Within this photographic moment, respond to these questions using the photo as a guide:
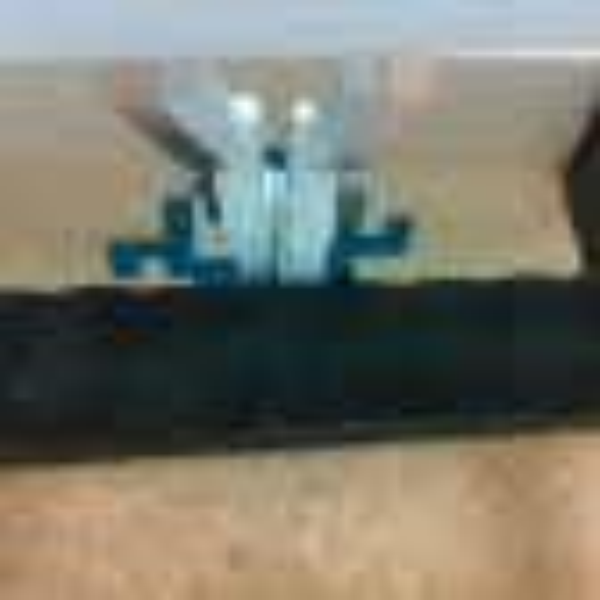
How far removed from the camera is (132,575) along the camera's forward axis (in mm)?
267

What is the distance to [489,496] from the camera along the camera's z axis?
29.6 cm

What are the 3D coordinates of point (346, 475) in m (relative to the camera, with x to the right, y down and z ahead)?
(0.016, 0.069, 0.299)

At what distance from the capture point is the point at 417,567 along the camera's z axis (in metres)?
0.28

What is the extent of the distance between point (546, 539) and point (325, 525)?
0.275 feet

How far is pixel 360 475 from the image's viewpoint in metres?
0.30

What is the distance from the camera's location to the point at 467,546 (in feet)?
0.93

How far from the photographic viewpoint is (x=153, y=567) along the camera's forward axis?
0.882ft

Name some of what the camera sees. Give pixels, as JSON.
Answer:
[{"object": "drawer", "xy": [303, 360]}]

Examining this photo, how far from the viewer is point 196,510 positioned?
284mm

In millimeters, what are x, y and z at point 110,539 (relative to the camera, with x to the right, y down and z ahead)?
(-71, 87, 275)

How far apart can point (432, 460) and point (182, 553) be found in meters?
0.10

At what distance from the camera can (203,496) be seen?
0.945ft

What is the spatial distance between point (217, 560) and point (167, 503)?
3.0cm

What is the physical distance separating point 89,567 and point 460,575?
13.3cm
